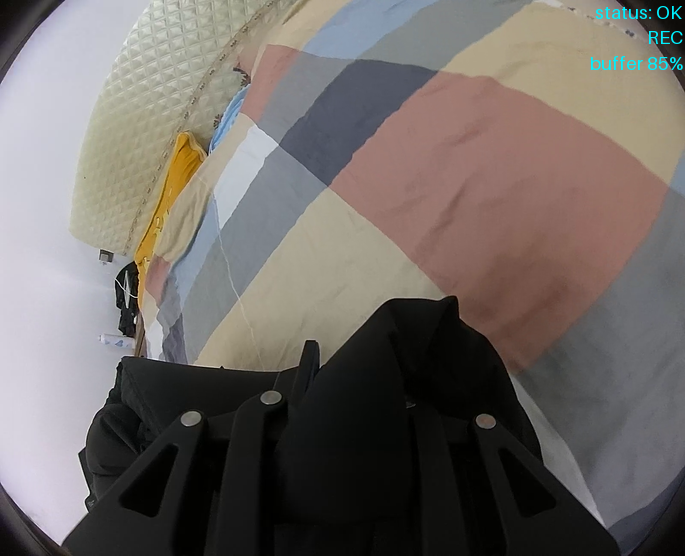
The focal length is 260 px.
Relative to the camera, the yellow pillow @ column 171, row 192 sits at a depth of 0.602 m.
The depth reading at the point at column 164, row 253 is 0.602 m.
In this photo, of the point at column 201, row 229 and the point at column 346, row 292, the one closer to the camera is the point at column 346, row 292.
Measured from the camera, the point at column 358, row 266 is 0.214 m away.
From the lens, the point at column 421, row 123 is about 0.194 m away.
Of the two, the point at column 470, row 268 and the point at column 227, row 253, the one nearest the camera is the point at column 470, row 268.
